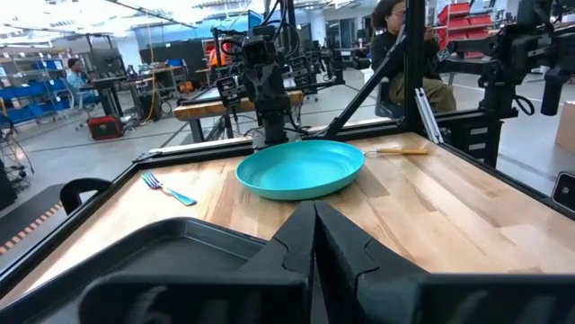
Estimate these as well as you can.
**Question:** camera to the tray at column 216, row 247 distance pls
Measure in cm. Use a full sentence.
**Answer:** The camera depth at the tray at column 216, row 247 is 40.5 centimetres.

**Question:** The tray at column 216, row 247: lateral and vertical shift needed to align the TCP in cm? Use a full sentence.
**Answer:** In the wrist camera view, aligning the jaws with the tray at column 216, row 247 takes a move of 11.2 centimetres left and 19.2 centimetres down.

